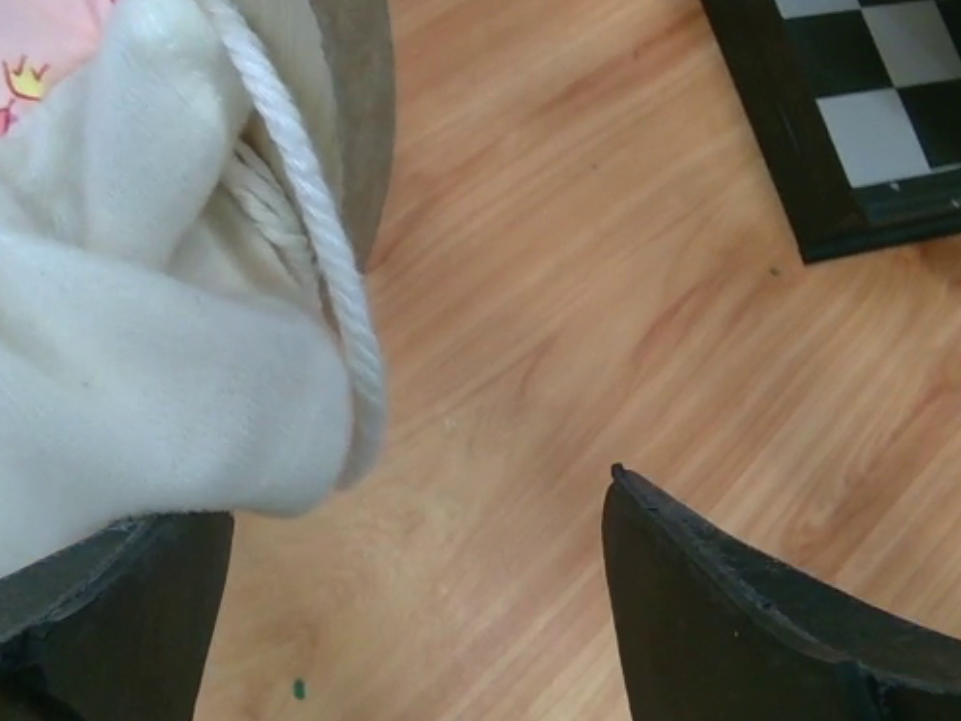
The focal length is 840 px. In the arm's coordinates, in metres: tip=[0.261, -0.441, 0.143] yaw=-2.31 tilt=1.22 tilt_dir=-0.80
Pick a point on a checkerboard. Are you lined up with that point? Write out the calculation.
Checkerboard: pixel (942, 120)
Where the gripper would land if lowered straight down: (354, 568)
Offset right in the image ≈ 0.214 m
Offset up in the image ≈ 0.166 m
Image right, in the arm's axes = (cos(yaw), sin(yaw)) = (cos(-2.31), sin(-2.31)) = (-0.674, -0.739)
Image up, in the arm's axes = (-sin(yaw), cos(yaw)) = (0.739, -0.674)
Move = offset right · image right + offset up · image up = 0.214 · (-0.674, -0.739) + 0.166 · (0.739, -0.674) = (-0.022, -0.270) m
New position = tip + move = (0.261, -0.441) + (-0.022, -0.270) = (0.239, -0.711) m
Length of the move = √((-0.022)² + (-0.270)²) = 0.271 m
Lined up (within 0.02 m)? 0.271 ≥ 0.02, so no
